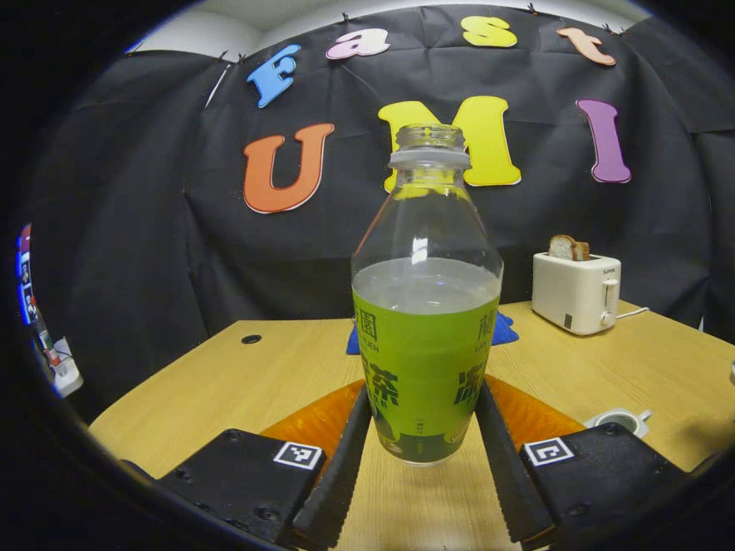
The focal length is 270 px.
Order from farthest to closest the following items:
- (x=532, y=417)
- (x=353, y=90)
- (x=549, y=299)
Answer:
(x=353, y=90) > (x=549, y=299) > (x=532, y=417)

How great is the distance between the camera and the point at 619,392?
18.5cm

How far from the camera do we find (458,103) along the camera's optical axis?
0.511 meters

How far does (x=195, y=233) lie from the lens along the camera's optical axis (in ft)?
2.388

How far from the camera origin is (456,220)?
87 millimetres

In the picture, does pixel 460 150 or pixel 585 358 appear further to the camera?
pixel 585 358

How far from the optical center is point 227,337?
1.982 feet

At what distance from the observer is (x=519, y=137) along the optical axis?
1.612ft

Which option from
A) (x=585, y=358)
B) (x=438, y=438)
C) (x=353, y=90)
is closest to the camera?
(x=438, y=438)

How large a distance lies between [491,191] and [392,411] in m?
0.584

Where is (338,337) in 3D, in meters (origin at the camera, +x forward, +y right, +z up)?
(0.562, -0.067, -0.151)

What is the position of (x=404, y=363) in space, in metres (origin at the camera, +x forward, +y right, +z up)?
(0.090, 0.012, -0.036)

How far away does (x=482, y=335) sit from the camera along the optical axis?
88 mm

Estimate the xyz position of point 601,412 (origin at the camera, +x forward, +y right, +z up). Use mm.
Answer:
(169, 250, -182)

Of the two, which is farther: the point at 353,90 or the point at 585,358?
the point at 353,90

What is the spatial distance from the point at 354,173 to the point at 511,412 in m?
0.647

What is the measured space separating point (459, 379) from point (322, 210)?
2.030ft

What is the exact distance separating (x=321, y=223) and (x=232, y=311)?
429 mm

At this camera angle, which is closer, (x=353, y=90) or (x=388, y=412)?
(x=388, y=412)

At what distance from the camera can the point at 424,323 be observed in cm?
8.2

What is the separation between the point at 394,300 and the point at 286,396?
0.348m

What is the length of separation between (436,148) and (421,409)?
0.385 ft

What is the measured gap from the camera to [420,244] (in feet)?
0.281
